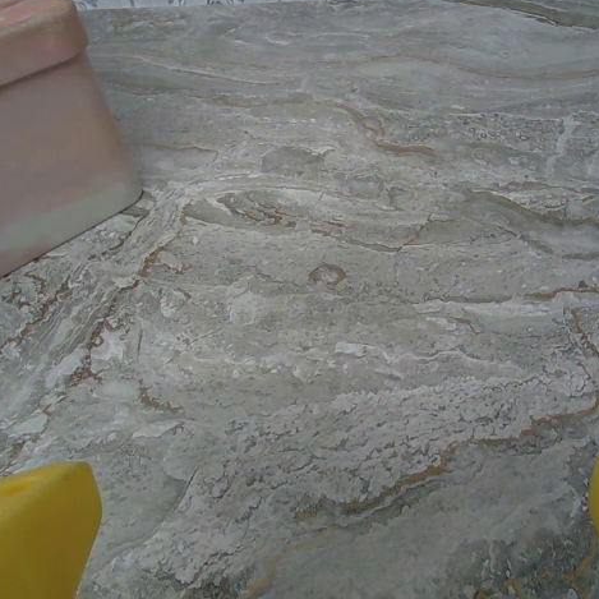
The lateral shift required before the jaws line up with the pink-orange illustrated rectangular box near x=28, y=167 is 118 mm to the left.
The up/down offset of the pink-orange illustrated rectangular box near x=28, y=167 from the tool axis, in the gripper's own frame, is 33 mm up.
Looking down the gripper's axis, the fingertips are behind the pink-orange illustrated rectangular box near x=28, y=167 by 119 mm.
